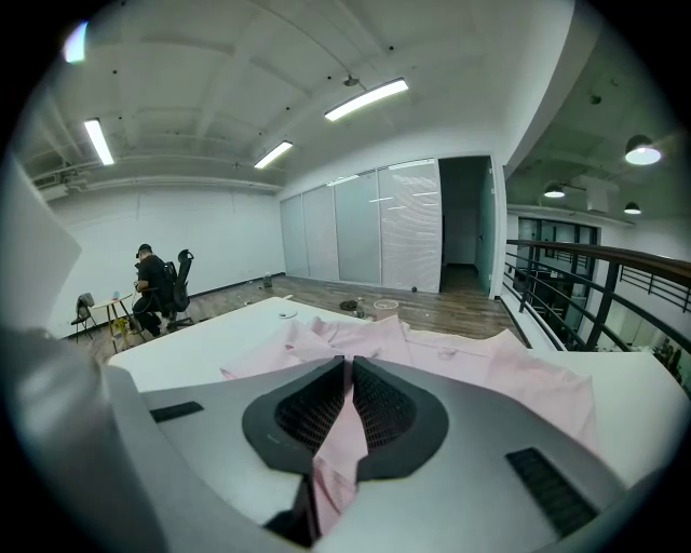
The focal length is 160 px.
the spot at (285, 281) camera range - 425 cm
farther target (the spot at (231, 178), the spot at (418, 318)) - The spot at (231, 178)
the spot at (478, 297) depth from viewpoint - 237 cm
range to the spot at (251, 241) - 413 cm
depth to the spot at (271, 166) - 363 cm
